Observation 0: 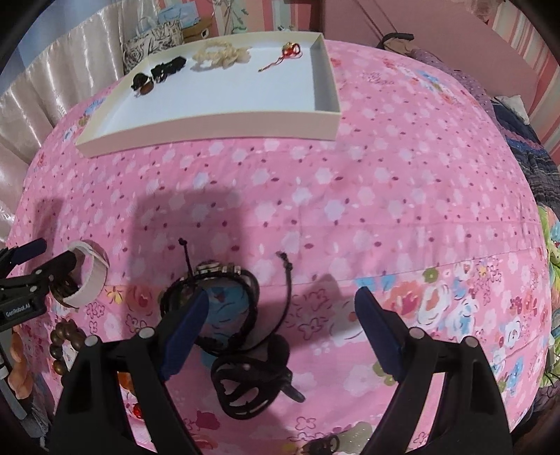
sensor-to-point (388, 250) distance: 14.6 centimeters
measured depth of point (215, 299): 13.9 centimeters
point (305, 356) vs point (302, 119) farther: Point (302, 119)
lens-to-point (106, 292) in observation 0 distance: 13.9 centimeters
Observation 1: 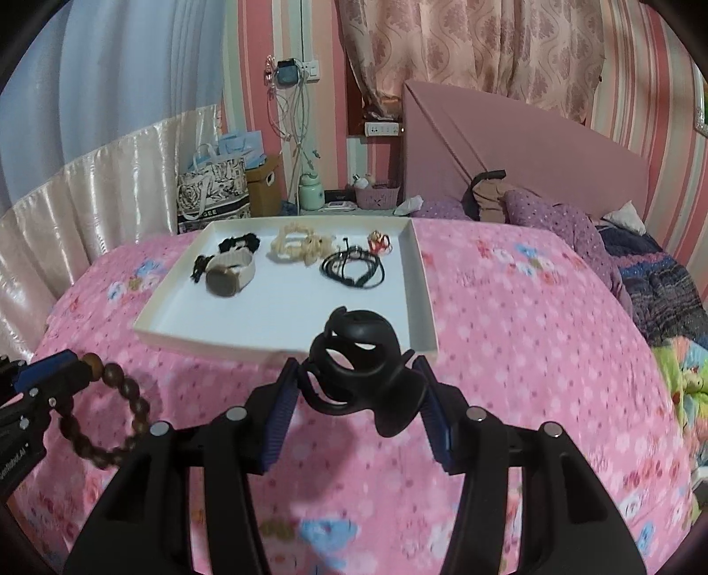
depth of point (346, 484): 16.7 centimeters
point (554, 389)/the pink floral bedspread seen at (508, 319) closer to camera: Point (554, 389)
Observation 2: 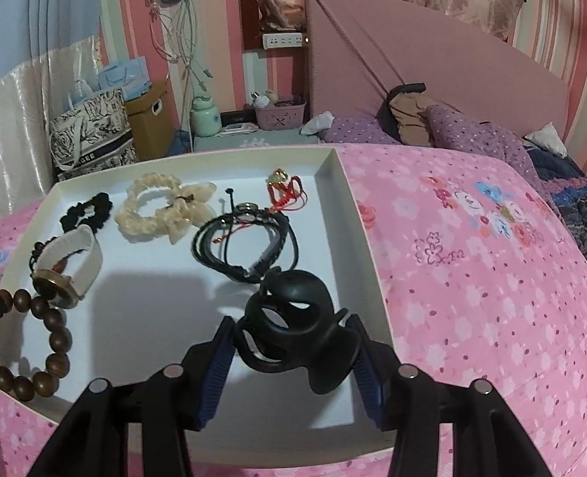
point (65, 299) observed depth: 14.7 centimeters
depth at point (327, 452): 10.9 centimeters
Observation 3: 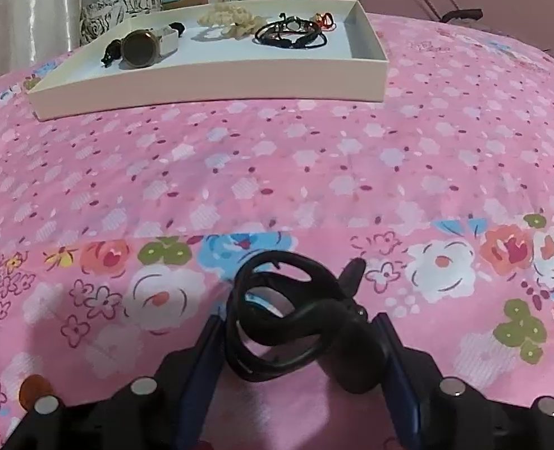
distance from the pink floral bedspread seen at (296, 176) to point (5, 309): 17.7 centimeters
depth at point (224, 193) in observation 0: 16.9 centimeters
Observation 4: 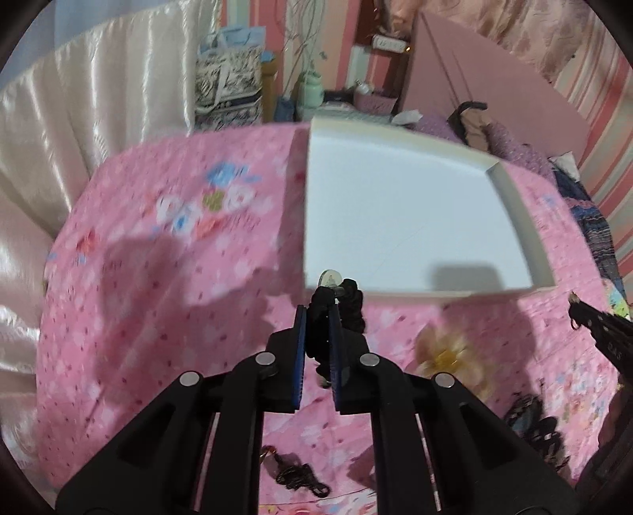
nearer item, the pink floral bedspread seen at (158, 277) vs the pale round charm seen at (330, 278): The pale round charm
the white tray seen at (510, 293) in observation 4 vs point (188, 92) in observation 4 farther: Point (188, 92) in observation 4
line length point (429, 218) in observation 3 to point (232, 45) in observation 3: 29.8 centimeters
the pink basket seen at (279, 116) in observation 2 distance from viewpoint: 92.2 centimeters
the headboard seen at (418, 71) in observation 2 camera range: 83.0 centimeters
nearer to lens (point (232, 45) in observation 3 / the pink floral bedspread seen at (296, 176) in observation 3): The pink floral bedspread seen at (296, 176) in observation 3
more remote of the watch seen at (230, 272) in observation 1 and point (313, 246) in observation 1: Point (313, 246) in observation 1
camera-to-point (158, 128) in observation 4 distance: 41.7 centimeters
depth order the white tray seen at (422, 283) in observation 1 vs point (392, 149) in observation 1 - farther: Point (392, 149) in observation 1
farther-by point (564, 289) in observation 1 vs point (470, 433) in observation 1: 24.8 centimeters
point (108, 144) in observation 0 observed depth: 18.1 centimeters
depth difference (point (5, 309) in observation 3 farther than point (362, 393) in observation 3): 3.0 centimeters
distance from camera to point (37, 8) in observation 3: 51.8 centimeters
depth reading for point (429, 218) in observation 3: 16.2 centimeters
